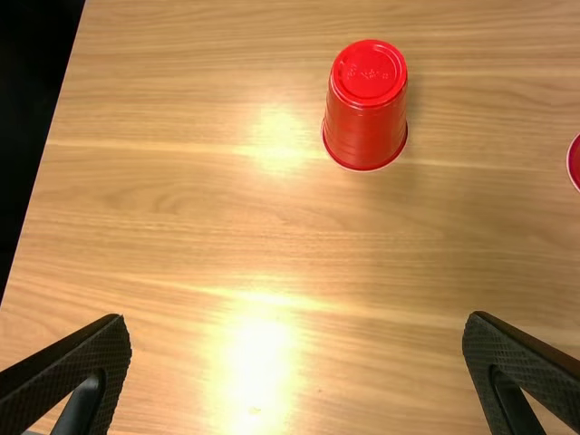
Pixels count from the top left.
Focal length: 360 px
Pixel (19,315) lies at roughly 0.416 metres from the camera.
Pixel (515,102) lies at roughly 0.376 metres from the camera.
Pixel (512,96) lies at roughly 0.378 metres from the camera.
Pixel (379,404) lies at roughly 0.339 metres from the camera.
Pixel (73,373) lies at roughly 0.063 metres from the camera.
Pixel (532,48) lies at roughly 0.385 metres from the camera.
